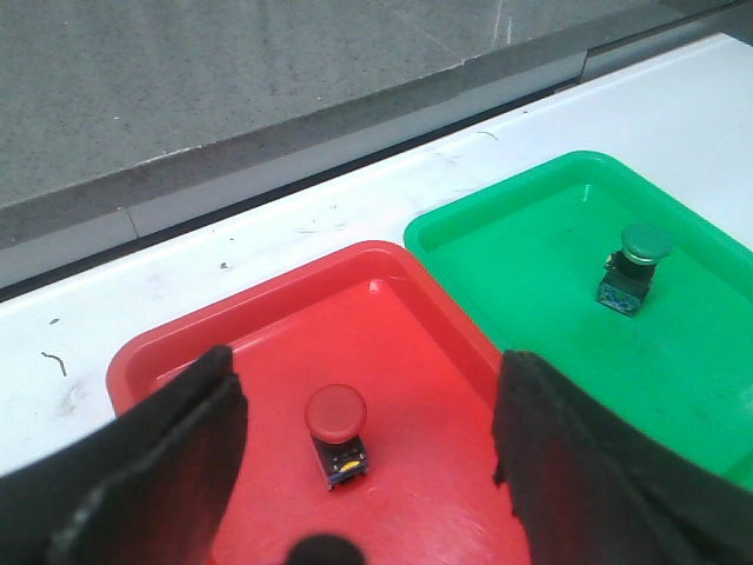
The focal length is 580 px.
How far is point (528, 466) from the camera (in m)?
0.10
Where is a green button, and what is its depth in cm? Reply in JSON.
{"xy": [647, 244], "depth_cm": 49.5}
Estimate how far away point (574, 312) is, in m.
0.51
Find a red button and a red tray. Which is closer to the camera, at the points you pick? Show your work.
Red button: pixel (335, 409), depth ≈ 35.4 cm
Red tray: pixel (359, 318), depth ≈ 49.8 cm
Compare the depths: 35.4 < 49.8
Answer: red button
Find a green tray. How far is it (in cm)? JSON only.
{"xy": [519, 250], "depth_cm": 55.7}
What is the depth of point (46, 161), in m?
0.50
